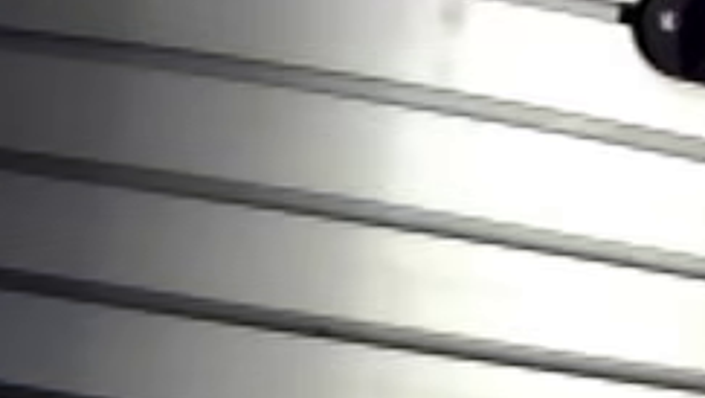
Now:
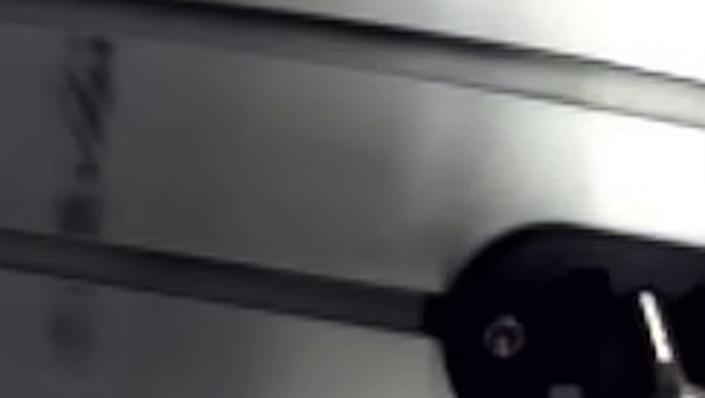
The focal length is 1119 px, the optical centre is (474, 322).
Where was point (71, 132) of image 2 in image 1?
out of view
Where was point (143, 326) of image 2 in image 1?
[491, 15]
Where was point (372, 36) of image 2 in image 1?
out of view
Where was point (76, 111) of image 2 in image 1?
out of view
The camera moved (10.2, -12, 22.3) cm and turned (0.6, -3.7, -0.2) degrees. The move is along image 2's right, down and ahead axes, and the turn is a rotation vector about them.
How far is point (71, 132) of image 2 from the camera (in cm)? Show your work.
In image 1: out of view, so can't triangulate
Depth by eye ≈ 20.9 cm
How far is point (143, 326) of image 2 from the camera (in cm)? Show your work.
In image 1: (491, 15)
Lens distortion: too large to triangulate
Depth by eye ≈ 21.8 cm
